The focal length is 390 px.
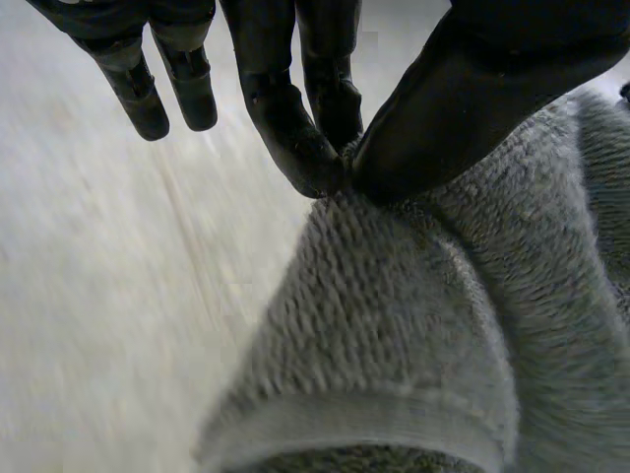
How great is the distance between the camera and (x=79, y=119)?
746 mm

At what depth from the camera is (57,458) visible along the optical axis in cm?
48.5

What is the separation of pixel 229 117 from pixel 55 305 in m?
0.525

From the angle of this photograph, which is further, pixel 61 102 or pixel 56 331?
pixel 61 102

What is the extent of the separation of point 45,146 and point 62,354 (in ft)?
1.276

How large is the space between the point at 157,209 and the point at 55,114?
28.2 cm

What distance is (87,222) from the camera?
64.8 centimetres

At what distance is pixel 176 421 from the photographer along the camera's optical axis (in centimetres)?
54.9

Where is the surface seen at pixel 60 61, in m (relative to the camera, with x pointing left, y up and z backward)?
(0.535, 0.373, -0.802)

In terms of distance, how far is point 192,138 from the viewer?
0.814 meters

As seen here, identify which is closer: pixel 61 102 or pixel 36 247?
pixel 36 247

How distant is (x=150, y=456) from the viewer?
20.39 inches

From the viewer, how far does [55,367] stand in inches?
20.92

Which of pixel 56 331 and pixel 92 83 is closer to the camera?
pixel 56 331

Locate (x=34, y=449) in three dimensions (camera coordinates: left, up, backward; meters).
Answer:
(0.353, -0.264, -0.482)

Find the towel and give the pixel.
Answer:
(413, 326)

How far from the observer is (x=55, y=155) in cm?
69.2

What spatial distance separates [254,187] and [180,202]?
0.153 metres
